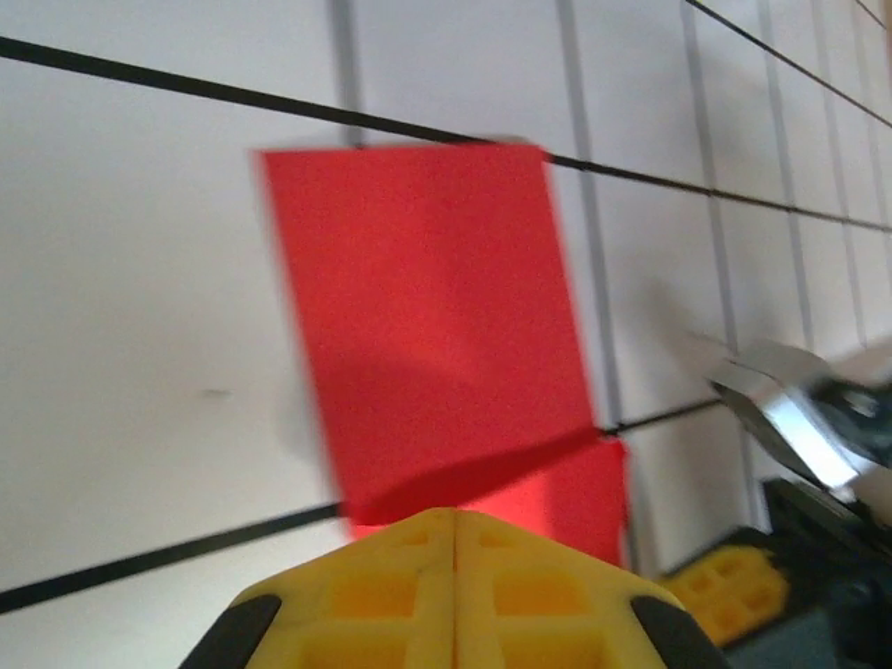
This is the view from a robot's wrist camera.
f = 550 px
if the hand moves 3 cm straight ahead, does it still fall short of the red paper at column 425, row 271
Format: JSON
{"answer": true}

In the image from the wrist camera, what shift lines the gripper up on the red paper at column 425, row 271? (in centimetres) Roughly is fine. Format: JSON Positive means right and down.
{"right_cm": -1, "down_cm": -2}

